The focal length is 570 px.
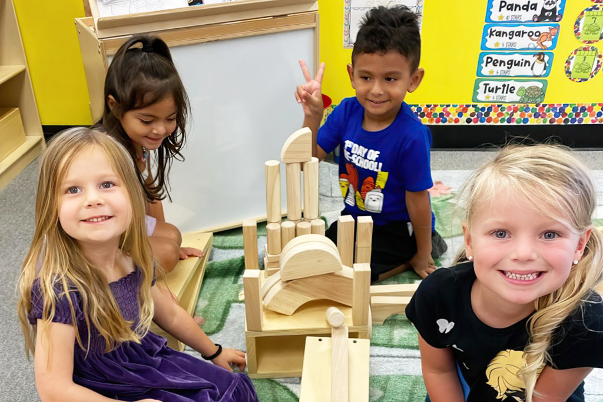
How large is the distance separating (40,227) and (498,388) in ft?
2.26

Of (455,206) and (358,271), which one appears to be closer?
(455,206)

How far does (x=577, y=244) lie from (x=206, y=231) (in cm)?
111

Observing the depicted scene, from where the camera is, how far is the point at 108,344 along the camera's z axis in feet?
2.82

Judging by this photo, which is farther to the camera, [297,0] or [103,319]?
[297,0]

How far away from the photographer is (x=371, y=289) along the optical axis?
1293 mm

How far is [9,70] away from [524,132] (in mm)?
1764

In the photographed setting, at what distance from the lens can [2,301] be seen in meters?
1.33

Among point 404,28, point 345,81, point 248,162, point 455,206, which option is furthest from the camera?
point 345,81

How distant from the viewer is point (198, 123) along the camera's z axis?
147 centimetres

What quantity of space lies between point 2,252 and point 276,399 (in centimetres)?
90

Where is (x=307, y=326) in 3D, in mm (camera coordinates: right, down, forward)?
(10, 228, 1035)

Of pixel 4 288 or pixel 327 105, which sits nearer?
pixel 4 288

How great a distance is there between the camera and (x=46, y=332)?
0.79 metres

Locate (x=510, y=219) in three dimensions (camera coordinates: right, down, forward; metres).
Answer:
(0.24, 0.02, 0.66)

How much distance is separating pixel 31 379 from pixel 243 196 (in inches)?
28.0

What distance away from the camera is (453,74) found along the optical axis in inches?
74.9

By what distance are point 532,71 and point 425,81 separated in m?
0.35

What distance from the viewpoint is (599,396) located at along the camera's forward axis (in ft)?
3.47

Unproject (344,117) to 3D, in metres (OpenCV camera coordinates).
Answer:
(0.10, -0.20, 1.36)

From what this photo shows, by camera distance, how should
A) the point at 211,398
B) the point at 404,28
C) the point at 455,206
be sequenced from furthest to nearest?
the point at 404,28, the point at 211,398, the point at 455,206

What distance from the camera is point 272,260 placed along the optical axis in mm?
1109

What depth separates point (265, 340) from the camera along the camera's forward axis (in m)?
1.17
